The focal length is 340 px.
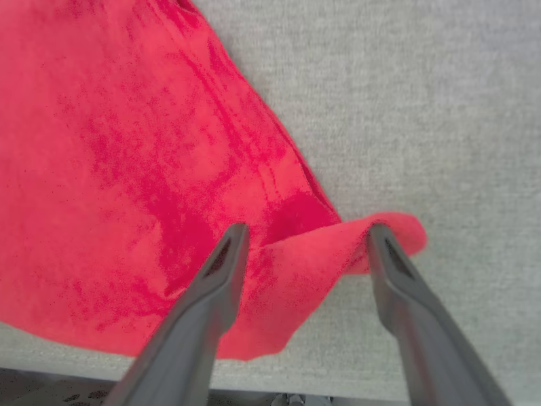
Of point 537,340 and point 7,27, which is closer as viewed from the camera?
point 537,340

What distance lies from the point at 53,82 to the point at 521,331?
0.231m

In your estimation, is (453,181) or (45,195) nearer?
(453,181)

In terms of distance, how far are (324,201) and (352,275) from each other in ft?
0.106

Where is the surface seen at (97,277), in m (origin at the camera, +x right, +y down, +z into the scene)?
(-0.080, 0.034, 0.159)

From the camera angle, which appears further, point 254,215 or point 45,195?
point 45,195

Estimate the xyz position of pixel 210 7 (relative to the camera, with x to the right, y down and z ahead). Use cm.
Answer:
(-2.6, -8.5, 14.9)

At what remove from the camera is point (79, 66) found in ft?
0.525

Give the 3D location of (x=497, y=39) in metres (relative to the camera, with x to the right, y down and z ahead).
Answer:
(0.091, -0.066, 0.124)

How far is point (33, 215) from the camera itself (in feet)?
0.544

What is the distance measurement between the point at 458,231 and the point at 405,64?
71mm

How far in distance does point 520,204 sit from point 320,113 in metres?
0.088

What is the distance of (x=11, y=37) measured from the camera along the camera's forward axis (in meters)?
0.165

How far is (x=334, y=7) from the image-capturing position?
0.138m

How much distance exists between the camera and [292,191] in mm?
138

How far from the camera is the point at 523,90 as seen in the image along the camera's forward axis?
4.79 inches

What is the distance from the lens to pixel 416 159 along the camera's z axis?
129 millimetres

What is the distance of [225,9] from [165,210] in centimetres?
9.2

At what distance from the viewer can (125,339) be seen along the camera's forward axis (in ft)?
0.517

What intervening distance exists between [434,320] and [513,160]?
91 mm

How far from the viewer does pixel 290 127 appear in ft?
0.459
